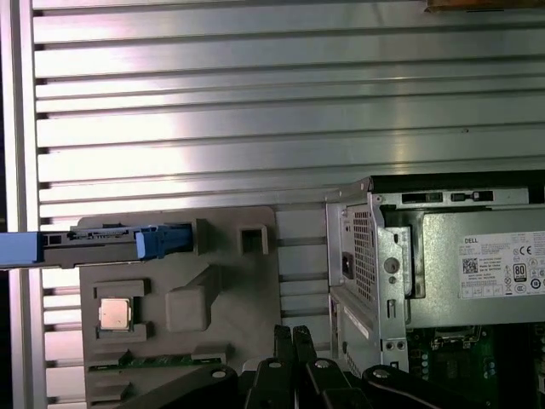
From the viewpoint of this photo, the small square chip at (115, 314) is 35.4 cm away.
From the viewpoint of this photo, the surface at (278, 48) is 38.6 cm away.
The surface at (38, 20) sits 38.3 cm from the camera.
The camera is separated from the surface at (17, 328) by 36.9 cm.
